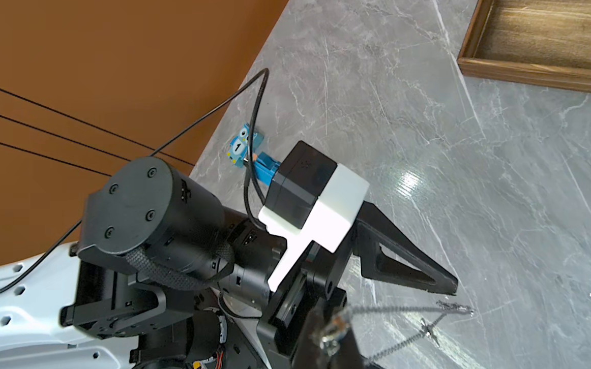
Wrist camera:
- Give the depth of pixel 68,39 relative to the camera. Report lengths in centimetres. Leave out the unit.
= 56.1
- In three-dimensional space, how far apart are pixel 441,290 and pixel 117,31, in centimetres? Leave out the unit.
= 62.3
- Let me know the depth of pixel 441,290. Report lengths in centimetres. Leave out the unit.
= 25.7
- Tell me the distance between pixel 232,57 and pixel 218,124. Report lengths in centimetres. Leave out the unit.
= 14.1
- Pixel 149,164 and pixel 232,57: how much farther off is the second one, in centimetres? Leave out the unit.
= 50.5
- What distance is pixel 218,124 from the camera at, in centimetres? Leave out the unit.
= 74.1
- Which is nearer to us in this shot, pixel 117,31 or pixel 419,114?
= pixel 419,114
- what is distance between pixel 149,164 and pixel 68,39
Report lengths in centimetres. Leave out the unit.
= 47.2
